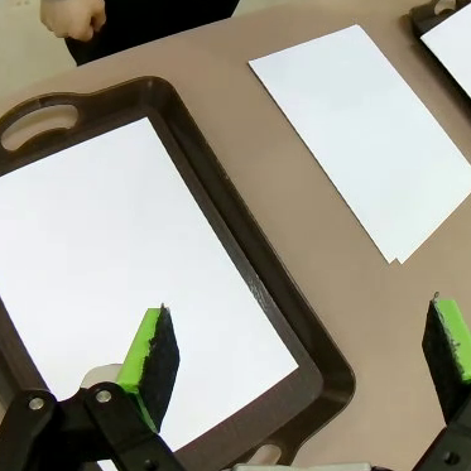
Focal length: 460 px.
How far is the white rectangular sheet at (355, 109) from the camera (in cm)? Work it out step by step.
Actual size ≈ 30.0 cm
Edges: (308, 41), (437, 225)
Size in pixels = √((437 − 308)² + (225 − 41)²) = 225 px
Distance from the camera = focal length × actual size / size in pixels = 460 × 30.0 / 225 = 61.3 cm
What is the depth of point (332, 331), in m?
0.45
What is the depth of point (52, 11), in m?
0.47
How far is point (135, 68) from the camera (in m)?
0.49
